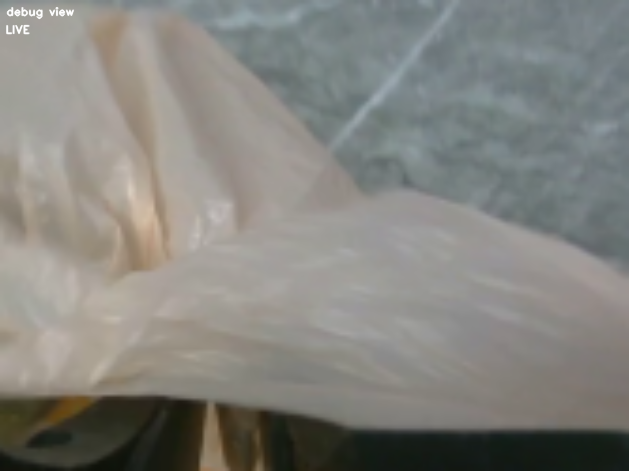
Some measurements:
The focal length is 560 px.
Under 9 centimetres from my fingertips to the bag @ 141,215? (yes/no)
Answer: yes
